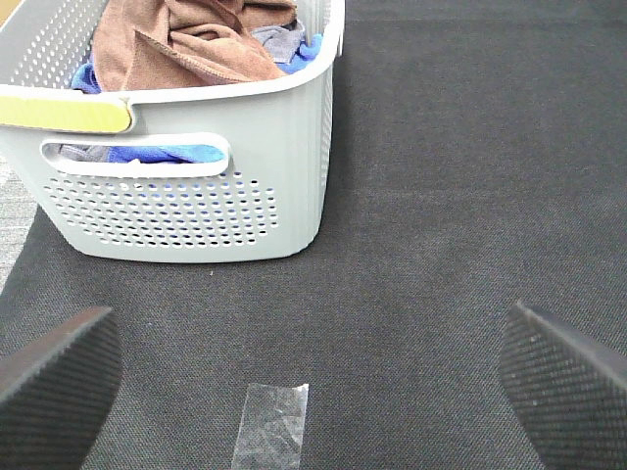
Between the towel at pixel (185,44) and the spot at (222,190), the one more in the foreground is the spot at (222,190).
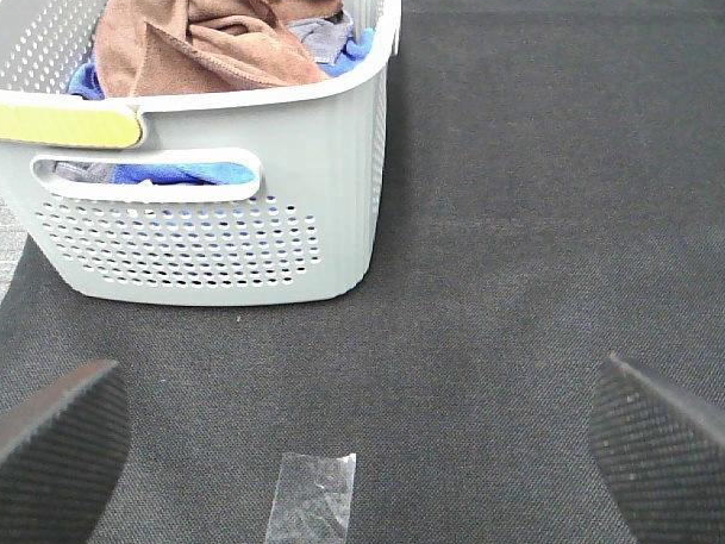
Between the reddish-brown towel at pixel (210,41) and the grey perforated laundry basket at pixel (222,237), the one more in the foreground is the grey perforated laundry basket.
